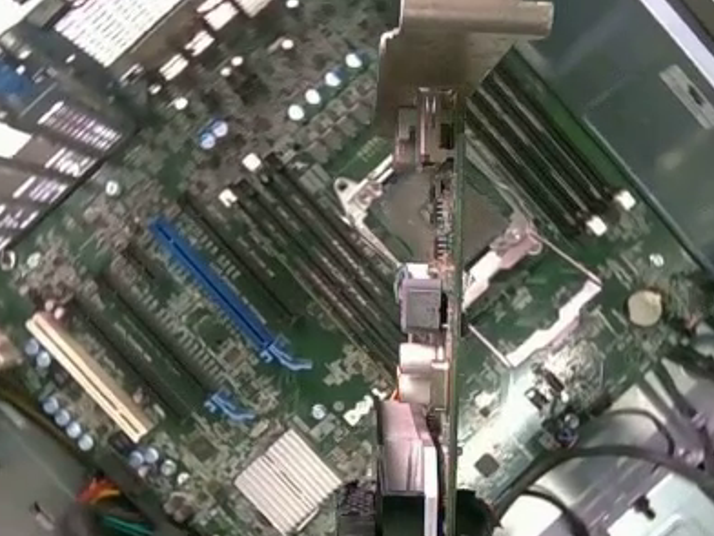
Which one is deeper in the image, the point at [119, 438] or the notched silver bracket located at [467, 4]?
=> The point at [119, 438] is deeper.
What's the z-distance of the point at [132, 210] from the camera, in meters?
=> Depth: 0.393 m.
Relative to the camera, is the point at [518, 130] nearer than the point at [660, 4]? (Y/N)
=> N
Estimate the camera's range to the point at [226, 195]. (Unit: meters)
=> Somewhere near 0.370 m.
please estimate depth for the point at [88, 245]
(Unit: meters)
=> 0.393 m, roughly.
So how far away from us is the point at [6, 367] in this picture, in meters?
=> Roughly 0.383 m from the viewpoint.
What's the length of the vector from the point at [119, 438] to the notched silver bracket located at [467, 4], in meters?
=> Around 0.344 m, point to point.
Calculate the distance from the point at [88, 245] to the point at [226, 195]. (Unit: meters)
=> 0.086 m
